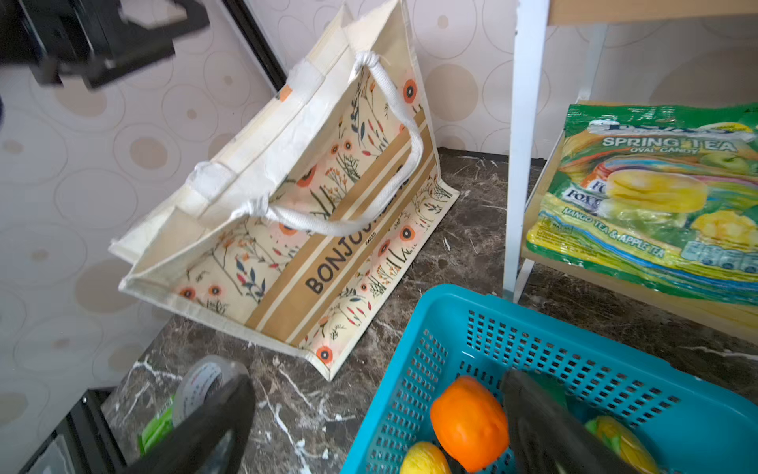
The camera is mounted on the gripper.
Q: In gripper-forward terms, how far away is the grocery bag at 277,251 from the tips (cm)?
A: Approximately 18.4 centimeters
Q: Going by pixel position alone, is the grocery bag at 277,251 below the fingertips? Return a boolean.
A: False
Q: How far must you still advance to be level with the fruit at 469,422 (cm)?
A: Approximately 8.5 centimeters
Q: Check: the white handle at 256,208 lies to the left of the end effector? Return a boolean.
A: True
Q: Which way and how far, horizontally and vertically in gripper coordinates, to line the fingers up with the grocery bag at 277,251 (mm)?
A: Left: 105 millimeters, down: 54 millimeters
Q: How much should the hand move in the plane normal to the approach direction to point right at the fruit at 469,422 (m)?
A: Right: 0.088 meters, down: 0.172 meters
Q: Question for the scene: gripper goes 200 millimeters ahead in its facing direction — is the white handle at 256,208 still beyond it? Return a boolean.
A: False
